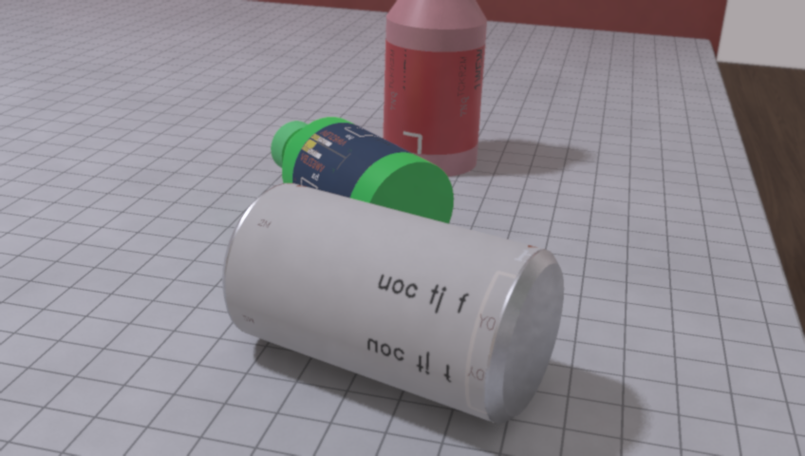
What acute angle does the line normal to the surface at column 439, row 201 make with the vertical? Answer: 90°
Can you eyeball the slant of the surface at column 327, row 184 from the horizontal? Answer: 71°
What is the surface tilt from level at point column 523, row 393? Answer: 90°
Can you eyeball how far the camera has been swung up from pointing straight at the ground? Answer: 65°
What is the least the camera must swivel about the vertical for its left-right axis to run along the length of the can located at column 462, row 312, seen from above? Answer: 29°
